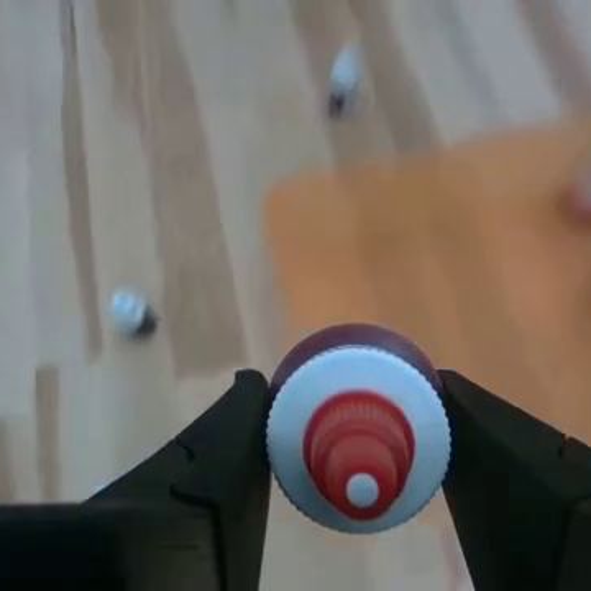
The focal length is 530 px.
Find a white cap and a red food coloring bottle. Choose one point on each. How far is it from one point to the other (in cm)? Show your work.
White cap: at (286, 430), depth ≈ 8.1 cm
Red food coloring bottle: at (358, 435), depth ≈ 7.4 cm
Offset across the image ≈ 1.0 cm
Depth offset = 8.1 - 7.4 = 0.7 cm
Distance = sqrt(offset across the image^2 + depth offset^2) = sqrt(1.0^2 + 0.7^2) = 1.2 cm
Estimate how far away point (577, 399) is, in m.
0.321
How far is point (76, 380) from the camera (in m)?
0.335
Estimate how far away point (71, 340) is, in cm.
34.5
